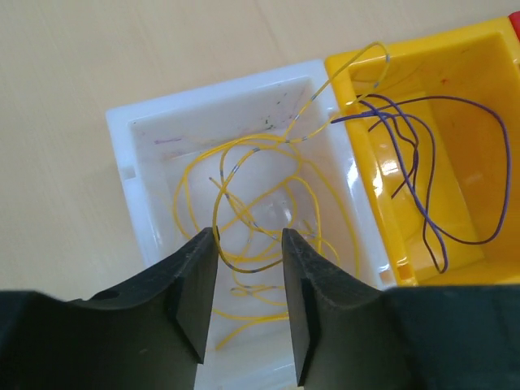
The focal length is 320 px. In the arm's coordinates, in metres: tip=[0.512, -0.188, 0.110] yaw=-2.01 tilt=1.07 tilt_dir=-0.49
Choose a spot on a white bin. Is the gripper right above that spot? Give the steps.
White bin: pixel (211, 89)
Where the gripper would land: (245, 242)
Offset right in the image ~ -0.020 m
Offset up in the image ~ 0.077 m
Image right, in the arm's axes = (cos(yaw), sin(yaw)) = (cos(-2.01), sin(-2.01)) = (-0.425, -0.905)
Image up, in the arm's axes = (-sin(yaw), cos(yaw)) = (0.905, -0.425)
Move = offset right * image right + offset up * image up = -0.020 * (-0.425, -0.905) + 0.077 * (0.905, -0.425) = (0.078, -0.015) m
Goal = tip + move = (0.512, -0.188) + (0.078, -0.015) = (0.590, -0.203) m
Distance to move = sqrt(0.078**2 + (-0.015)**2) = 0.079 m
Lined up (within 0.02 m)? 0.079 >= 0.02, so no
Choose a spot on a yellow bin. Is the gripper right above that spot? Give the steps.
Yellow bin: pixel (480, 49)
Where the gripper would land: (245, 242)
Offset right in the image ~ 0.143 m
Offset up in the image ~ 0.114 m
Image right, in the arm's axes = (cos(yaw), sin(yaw)) = (cos(-2.01), sin(-2.01)) = (-0.425, -0.905)
Image up, in the arm's axes = (-sin(yaw), cos(yaw)) = (0.905, -0.425)
Move = offset right * image right + offset up * image up = 0.143 * (-0.425, -0.905) + 0.114 * (0.905, -0.425) = (0.042, -0.178) m
Goal = tip + move = (0.512, -0.188) + (0.042, -0.178) = (0.554, -0.366) m
Distance to move = sqrt(0.042**2 + (-0.178)**2) = 0.183 m
Lined up (within 0.02 m)? 0.183 >= 0.02, so no
